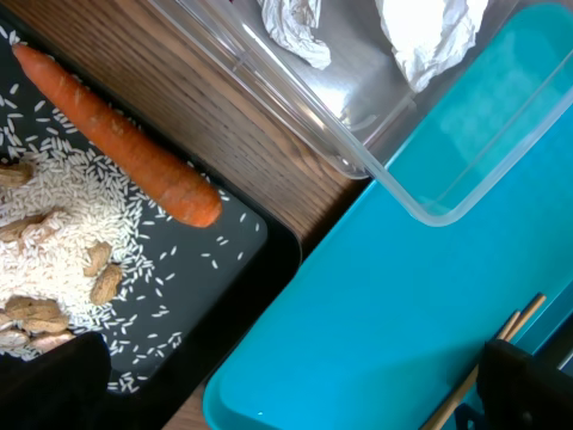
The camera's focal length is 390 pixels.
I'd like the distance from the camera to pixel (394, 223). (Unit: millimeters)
303 millimeters

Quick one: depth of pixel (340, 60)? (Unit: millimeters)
246 millimeters

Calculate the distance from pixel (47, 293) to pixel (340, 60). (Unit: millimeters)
228 millimeters

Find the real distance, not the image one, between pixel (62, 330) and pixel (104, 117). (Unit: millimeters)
138 millimeters

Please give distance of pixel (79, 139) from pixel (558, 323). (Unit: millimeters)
470 millimeters

